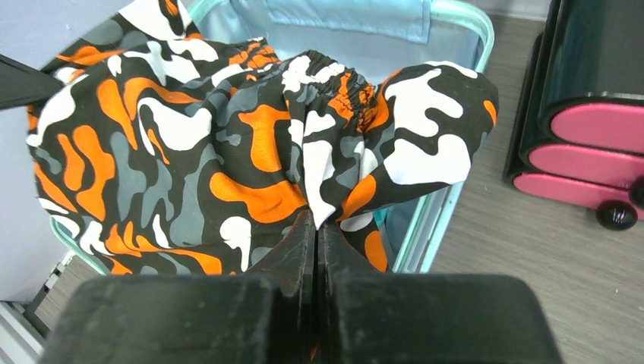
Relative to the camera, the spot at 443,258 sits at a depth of 0.372 m.
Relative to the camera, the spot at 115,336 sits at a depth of 0.031 m.
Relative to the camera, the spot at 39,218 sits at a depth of 0.541 m.
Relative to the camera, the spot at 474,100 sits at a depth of 0.148 m.
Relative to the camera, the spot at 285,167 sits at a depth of 0.154 m.
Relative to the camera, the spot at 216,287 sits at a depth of 0.034 m.
